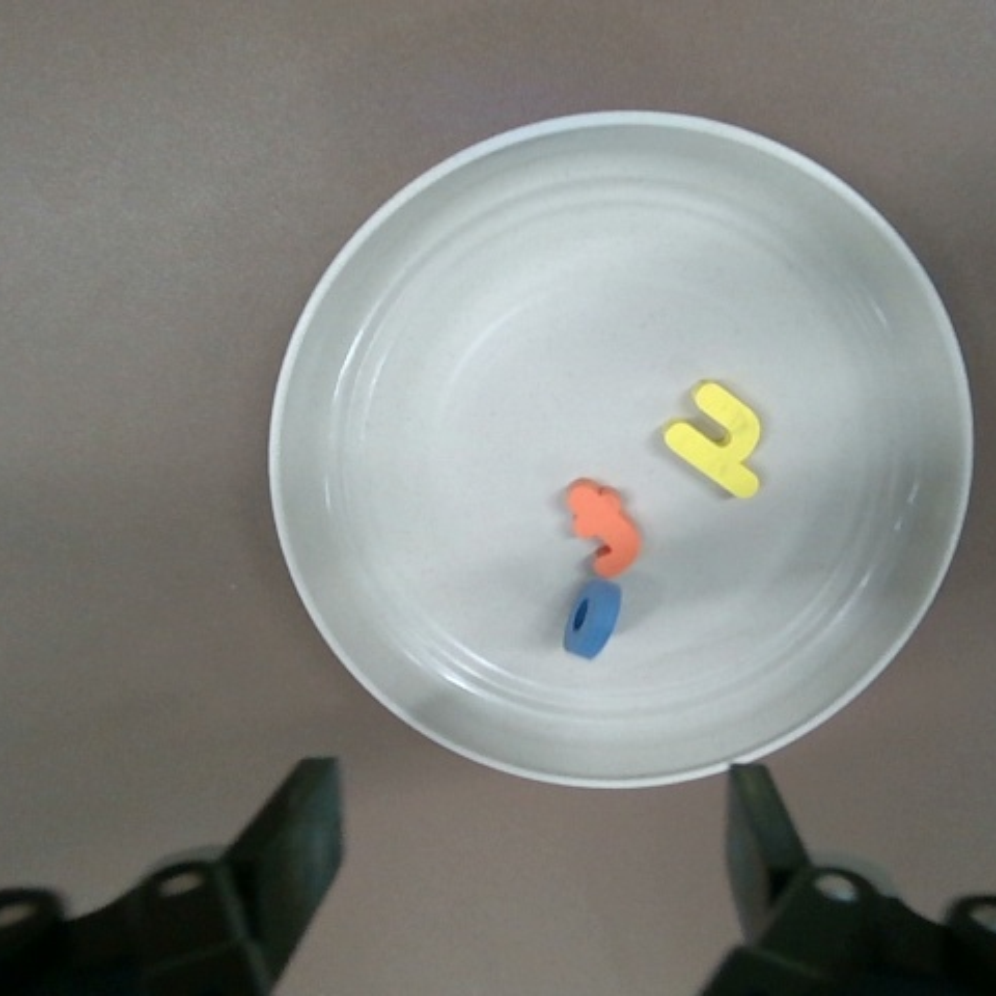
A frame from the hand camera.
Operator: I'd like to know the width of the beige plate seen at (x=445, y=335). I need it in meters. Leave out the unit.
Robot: 0.196
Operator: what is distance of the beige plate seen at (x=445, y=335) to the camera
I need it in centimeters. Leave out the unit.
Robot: 23.0
